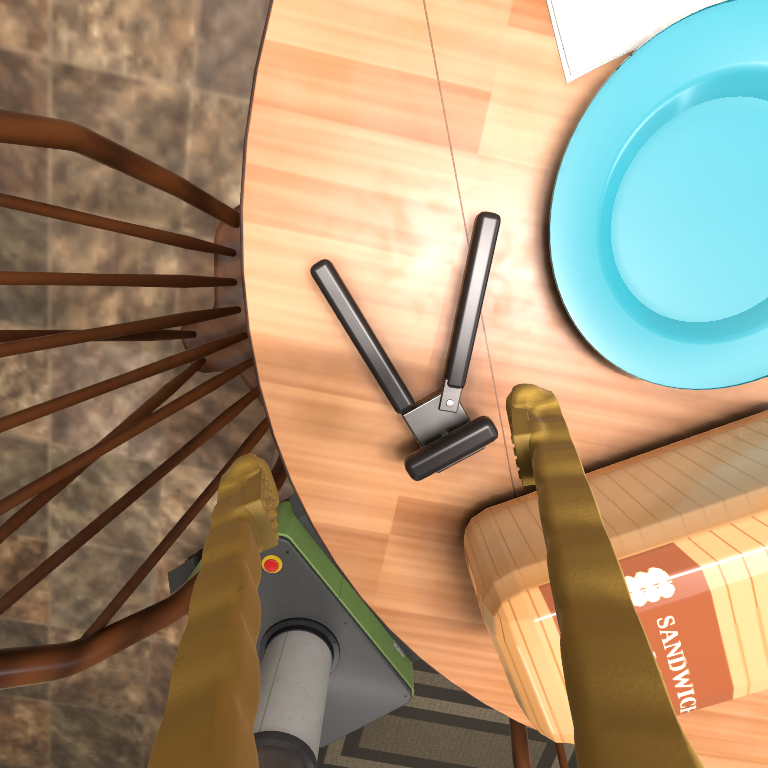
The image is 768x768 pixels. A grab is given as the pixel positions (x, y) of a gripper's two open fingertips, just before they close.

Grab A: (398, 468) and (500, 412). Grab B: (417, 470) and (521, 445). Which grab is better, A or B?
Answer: A

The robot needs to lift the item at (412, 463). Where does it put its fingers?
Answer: [[395, 460], [499, 418]]

